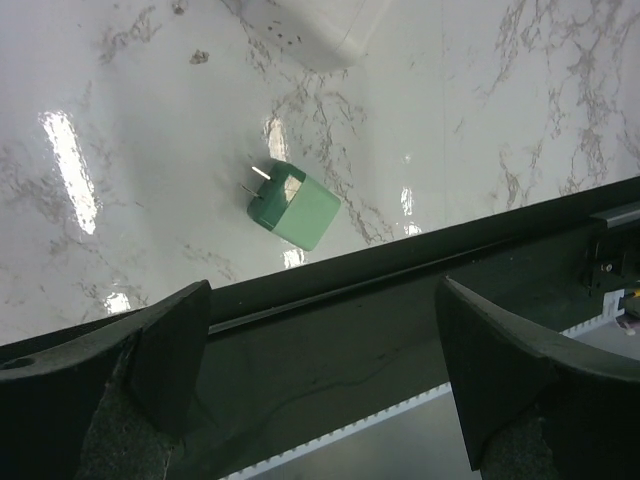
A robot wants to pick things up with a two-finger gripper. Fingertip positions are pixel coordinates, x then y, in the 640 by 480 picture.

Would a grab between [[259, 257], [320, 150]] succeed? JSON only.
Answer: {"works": true}

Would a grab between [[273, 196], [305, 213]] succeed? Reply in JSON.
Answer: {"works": false, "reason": "too_narrow"}

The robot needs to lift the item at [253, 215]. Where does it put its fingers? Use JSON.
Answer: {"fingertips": [[244, 175], [329, 231]]}

